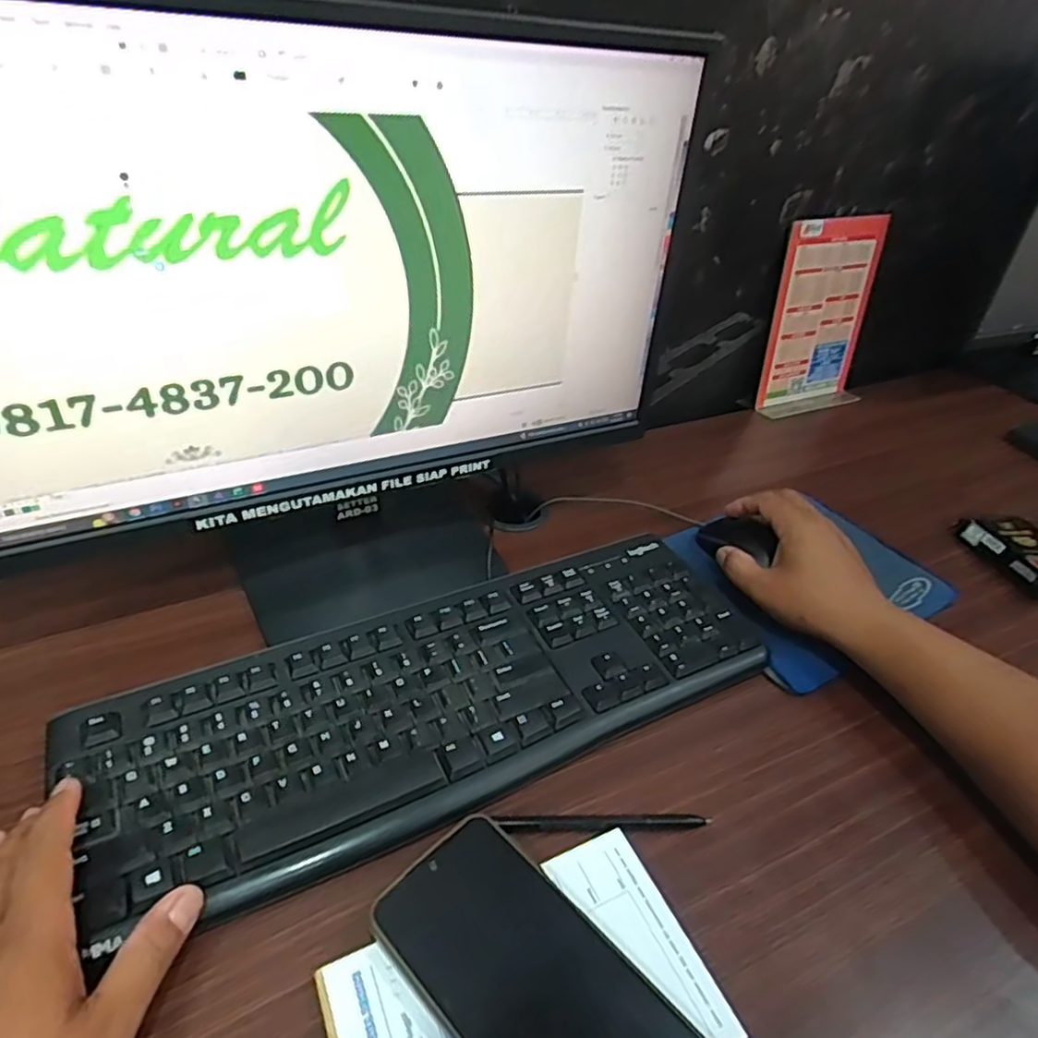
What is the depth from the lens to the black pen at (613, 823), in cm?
37.3
